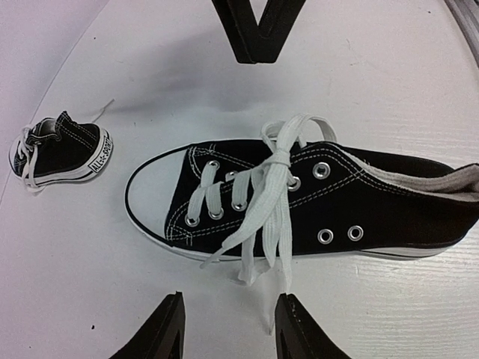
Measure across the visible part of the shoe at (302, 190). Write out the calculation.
Physical span: about 7.7 cm
Opposite edges: (288, 121), (316, 253)
Span in the image = sqrt((316 - 288)^2 + (253 - 121)^2) = 135 px
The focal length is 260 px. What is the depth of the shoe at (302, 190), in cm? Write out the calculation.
Depth = focal length * physical span / span in the image = 260 * 7.7 / 135 = 14.8 cm
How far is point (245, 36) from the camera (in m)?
0.123
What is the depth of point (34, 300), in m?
0.232
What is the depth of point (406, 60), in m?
0.192
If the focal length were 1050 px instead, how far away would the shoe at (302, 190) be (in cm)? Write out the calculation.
Depth = focal length * physical span / span in the image = 1050 * 7.7 / 135 = 59.9 cm
